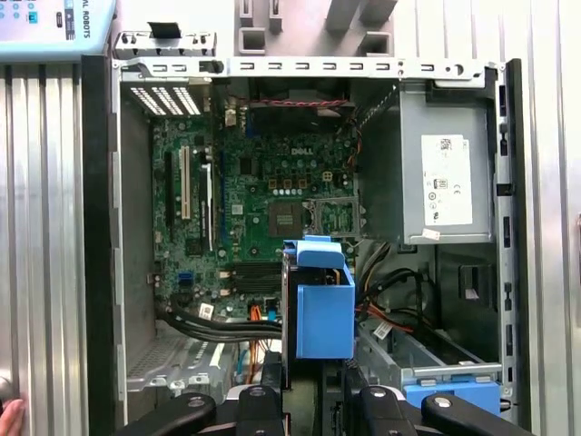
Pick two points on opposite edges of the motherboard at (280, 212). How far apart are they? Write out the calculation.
Real size: about 24.5 cm
Endpoints: (153, 214), (359, 212)
Size in pixels = sqrt((359 - 153)^2 + (214 - 212)^2) = 206 px
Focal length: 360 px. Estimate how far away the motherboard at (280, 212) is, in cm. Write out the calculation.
Distance from the camera = focal length * real size / size in pixels = 360 * 24.5 / 206 = 42.8 cm
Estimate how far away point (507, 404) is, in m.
0.303
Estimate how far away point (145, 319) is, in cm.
40.4
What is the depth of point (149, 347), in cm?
39.2
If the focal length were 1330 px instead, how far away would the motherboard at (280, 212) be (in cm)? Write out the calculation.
Distance from the camera = focal length * real size / size in pixels = 1330 * 24.5 / 206 = 158.2 cm
